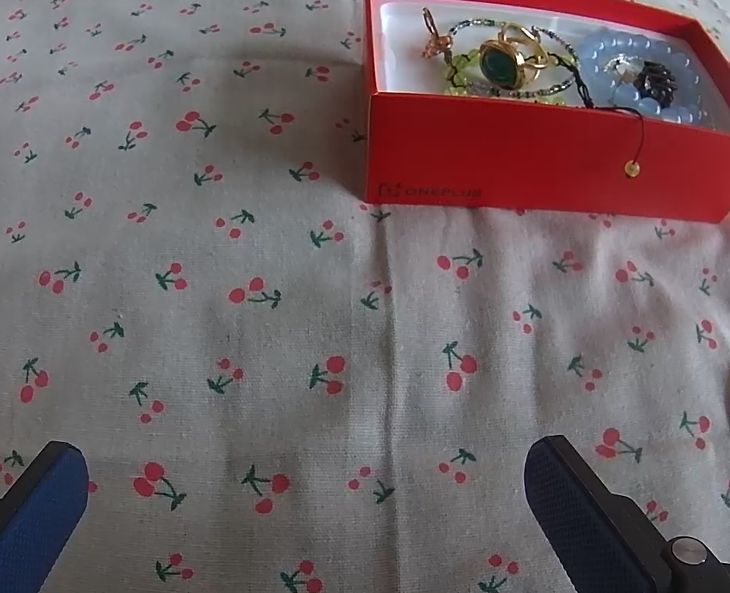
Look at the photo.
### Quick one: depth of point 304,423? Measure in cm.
Around 16.5 cm.

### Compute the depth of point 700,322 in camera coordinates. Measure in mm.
Around 186 mm.

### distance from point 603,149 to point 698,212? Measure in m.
Around 0.076 m.

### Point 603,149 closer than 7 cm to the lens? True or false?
False.

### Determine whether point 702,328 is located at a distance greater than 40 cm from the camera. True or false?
False.

